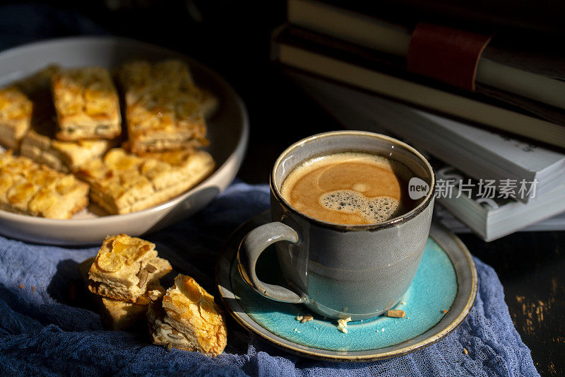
> Does the honey cornflake cookie @ (143, 177) stretch wider than 2cm?
yes
> Between the honey cornflake cookie @ (143, 177) and the ceramic coffee mug @ (342, 248), which is further from where the shot was taken?
the honey cornflake cookie
> Camera-to-teal ceramic saucer @ (364, 337) range? Round it.
45cm
> What width must the gripper clear to close on the ceramic coffee mug @ (342, 248)? Round it.
10cm
> Check the length of the honey cornflake cookie @ (143, 177). Round it.
9cm
